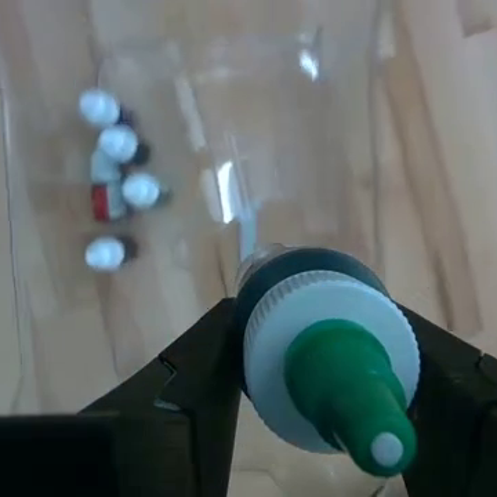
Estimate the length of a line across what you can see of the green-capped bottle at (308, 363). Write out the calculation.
Real size: about 3.0 cm
Opposite edges: (245, 363), (418, 363)
Apparent size = 418 - 245 = 173 px
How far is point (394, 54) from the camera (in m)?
0.278
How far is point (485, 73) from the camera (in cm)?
27.7
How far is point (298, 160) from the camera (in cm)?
28.3
